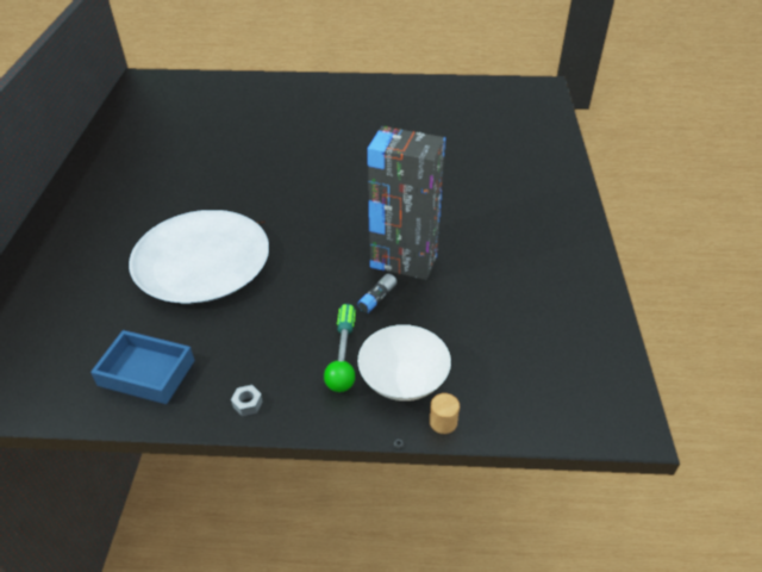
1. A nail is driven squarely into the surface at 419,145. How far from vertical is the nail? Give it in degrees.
0°
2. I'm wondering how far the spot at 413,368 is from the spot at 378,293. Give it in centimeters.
13.6cm
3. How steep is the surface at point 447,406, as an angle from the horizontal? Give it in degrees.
0°
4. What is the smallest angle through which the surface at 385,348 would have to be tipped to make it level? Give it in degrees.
55°
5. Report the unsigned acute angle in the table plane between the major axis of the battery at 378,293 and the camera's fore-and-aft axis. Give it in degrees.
35°
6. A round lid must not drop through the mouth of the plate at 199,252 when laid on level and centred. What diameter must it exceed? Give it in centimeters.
20.4cm
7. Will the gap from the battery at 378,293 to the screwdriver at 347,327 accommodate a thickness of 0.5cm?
yes
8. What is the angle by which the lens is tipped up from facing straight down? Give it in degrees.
45°
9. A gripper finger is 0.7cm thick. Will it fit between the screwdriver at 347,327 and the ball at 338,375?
no
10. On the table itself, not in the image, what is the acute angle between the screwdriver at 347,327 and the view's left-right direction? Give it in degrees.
87°
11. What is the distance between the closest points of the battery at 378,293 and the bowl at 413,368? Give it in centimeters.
7.6cm
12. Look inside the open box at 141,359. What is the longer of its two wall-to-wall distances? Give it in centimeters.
9.3cm
